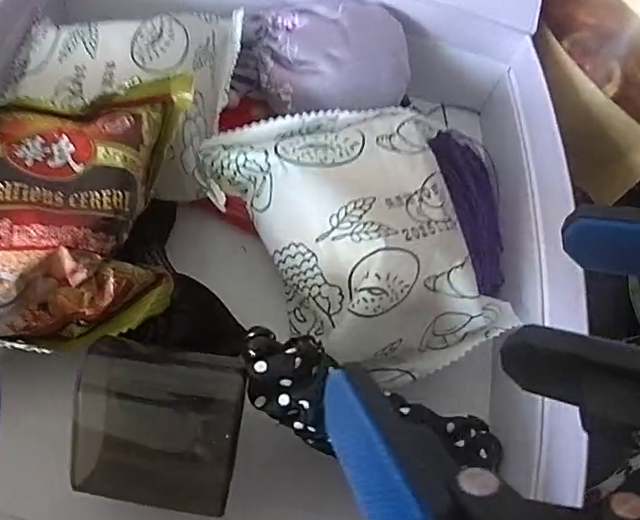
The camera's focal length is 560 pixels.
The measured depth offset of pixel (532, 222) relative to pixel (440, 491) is 6.1 in.
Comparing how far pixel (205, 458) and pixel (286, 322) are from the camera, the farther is pixel (286, 322).
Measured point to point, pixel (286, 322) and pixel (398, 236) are 2.5 in apart.
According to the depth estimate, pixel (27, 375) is 7.5 in from the camera.
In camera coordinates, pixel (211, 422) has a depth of 7.0 in.
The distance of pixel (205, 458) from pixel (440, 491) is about 4.3 in.
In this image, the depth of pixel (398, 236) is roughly 7.3 in.
